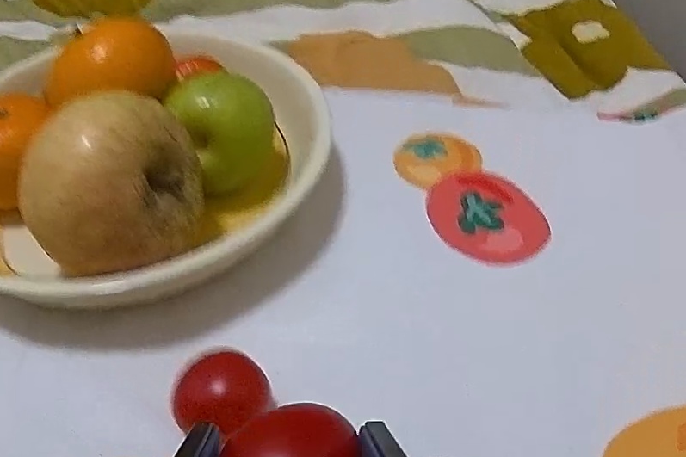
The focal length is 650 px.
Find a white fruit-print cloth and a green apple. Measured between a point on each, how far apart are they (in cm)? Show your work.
White fruit-print cloth: pixel (448, 316), depth ≈ 24.8 cm
Green apple: pixel (224, 131), depth ≈ 25.8 cm
Offset across the image ≈ 11.7 cm
Depth offset = 25.8 - 24.8 = 1.0 cm
Total distance = √(offset across the image² + depth offset²) = √(11.7² + 1.0²) = 11.7 cm
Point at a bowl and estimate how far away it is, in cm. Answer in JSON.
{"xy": [305, 101], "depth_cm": 29.4}
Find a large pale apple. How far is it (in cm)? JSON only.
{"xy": [112, 182], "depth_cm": 20.6}
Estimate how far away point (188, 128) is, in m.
0.258
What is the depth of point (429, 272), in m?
0.263
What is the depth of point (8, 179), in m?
0.261
